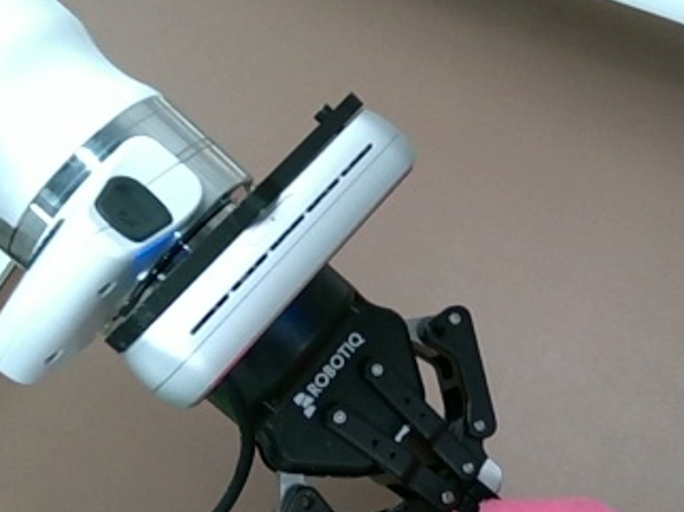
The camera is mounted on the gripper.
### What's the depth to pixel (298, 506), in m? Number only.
0.358

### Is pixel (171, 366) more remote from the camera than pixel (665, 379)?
No.

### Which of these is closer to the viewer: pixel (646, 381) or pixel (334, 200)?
pixel (334, 200)

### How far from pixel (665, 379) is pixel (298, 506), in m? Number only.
0.376

